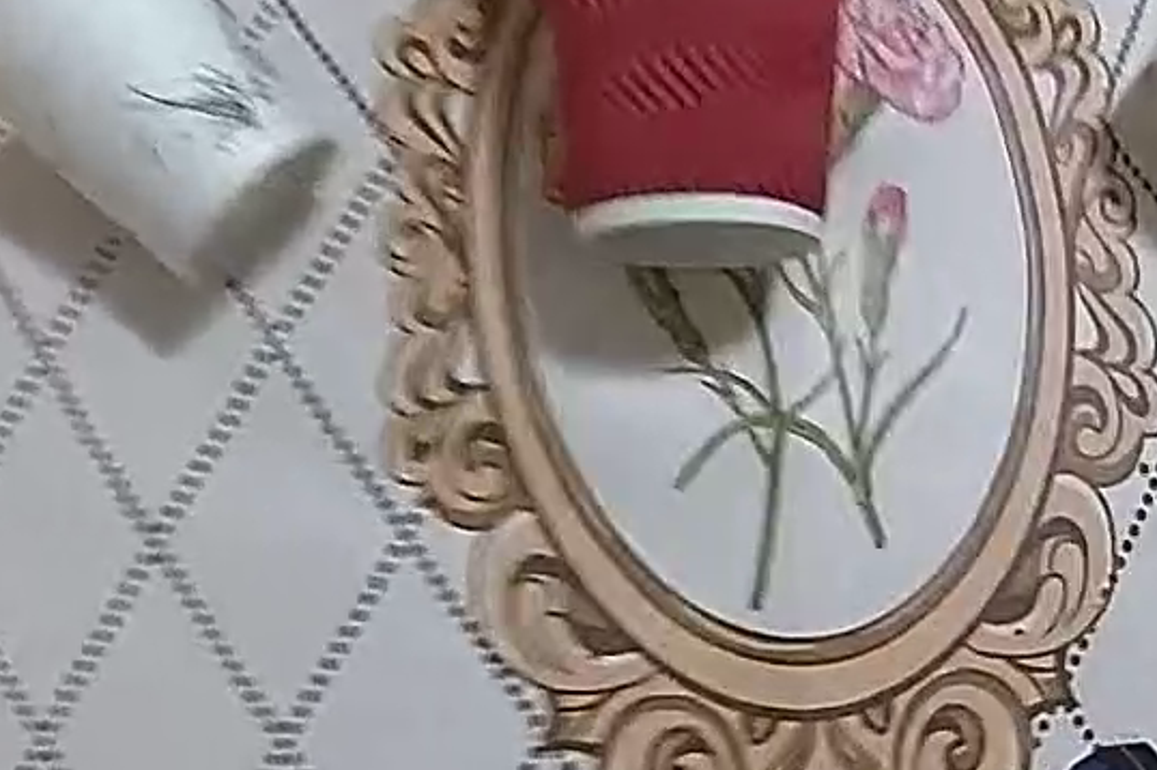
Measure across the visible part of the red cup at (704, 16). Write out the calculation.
Actual span ≈ 7.3 cm
Endpoints: (547, 16), (837, 16)
Span in the image = 837 - 547 = 290 px
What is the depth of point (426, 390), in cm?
35.9
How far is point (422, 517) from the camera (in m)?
0.351
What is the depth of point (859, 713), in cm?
33.1
